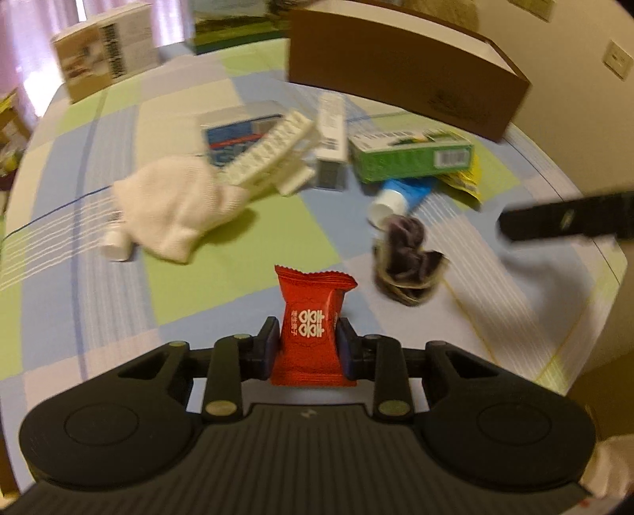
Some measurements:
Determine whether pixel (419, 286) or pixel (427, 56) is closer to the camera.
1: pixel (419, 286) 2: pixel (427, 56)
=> 1: pixel (419, 286)
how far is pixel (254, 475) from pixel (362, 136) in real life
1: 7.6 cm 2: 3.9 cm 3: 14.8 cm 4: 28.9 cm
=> 4: 28.9 cm
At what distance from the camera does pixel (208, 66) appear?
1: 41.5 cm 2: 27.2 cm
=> 1: 41.5 cm
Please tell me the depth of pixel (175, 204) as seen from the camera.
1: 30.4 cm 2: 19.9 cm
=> 2: 19.9 cm
